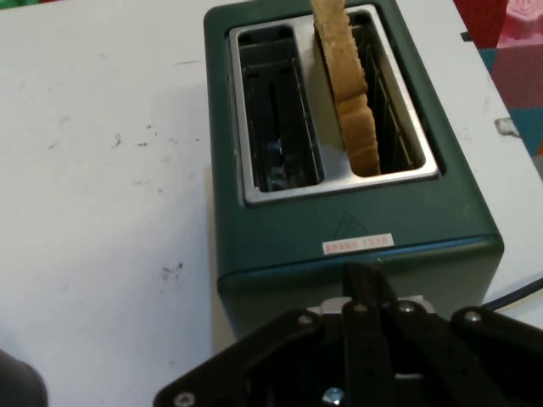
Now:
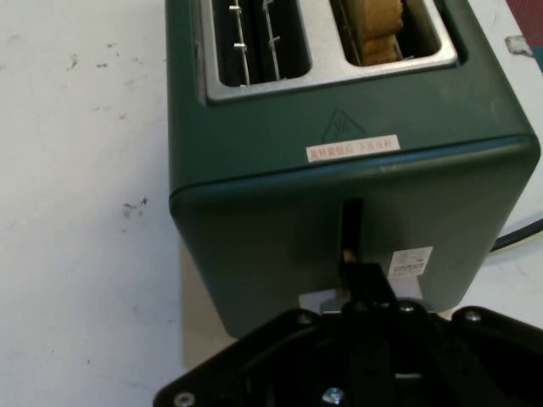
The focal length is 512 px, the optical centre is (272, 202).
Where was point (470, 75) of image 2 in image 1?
[448, 184]
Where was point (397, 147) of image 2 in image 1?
[392, 243]
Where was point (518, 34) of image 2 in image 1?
[506, 116]
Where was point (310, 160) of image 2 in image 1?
[325, 253]
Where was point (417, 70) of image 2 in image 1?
[407, 180]
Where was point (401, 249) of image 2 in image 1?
hidden
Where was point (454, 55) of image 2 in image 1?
[436, 168]
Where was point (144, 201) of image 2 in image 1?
[180, 265]
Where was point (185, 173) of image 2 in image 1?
[229, 262]
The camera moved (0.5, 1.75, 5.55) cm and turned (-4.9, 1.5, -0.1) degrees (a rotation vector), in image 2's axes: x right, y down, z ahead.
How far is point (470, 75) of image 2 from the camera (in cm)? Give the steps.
Same point in image 1: (448, 184)
Lens distortion: small
Corrected for the turn = (448, 184) rotated by (4.9, -1.5, 0.1) degrees = (434, 141)
Parallax in y = 141 - 75 = 66 px
Pixels from centre = 141 - 202 = -61 px
Depth = (focal length * move down - pixels from centre * move ahead) / parallax = (512 * 1.75 - (-61) * 5.55) / 66 = (896 - (-338.55)) / 66 = 1234.55 / 66 = 18.7 cm
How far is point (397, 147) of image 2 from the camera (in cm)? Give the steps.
Same point in image 1: (392, 243)
Lens distortion: small
Corrected for the turn = (392, 243) rotated by (4.9, -1.5, 0.1) degrees = (378, 199)
Parallax in y = 199 - 147 = 52 px
Pixels from centre = 199 - 202 = -3 px
Depth = (focal length * move down - pixels from centre * move ahead) / parallax = (512 * 1.75 - (-3) * 5.55) / 52 = (896 - (-16.65)) / 52 = 912.65 / 52 = 17.6 cm
